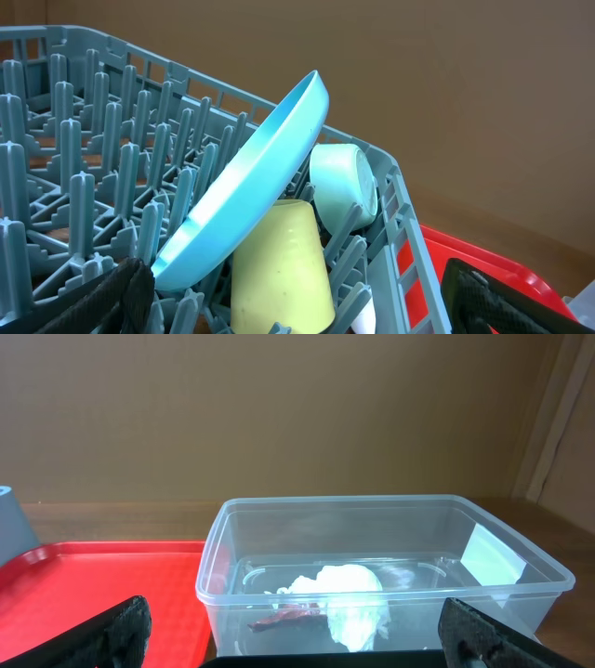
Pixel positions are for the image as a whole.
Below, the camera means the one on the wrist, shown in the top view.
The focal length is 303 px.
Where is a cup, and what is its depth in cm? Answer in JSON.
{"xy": [278, 269], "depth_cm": 20.0}
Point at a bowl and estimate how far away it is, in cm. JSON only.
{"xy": [344, 181], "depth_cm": 32.2}
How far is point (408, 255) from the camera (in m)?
0.306
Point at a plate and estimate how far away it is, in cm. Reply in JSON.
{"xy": [251, 186], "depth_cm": 16.7}
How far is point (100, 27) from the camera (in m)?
0.584
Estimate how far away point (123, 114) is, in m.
0.411
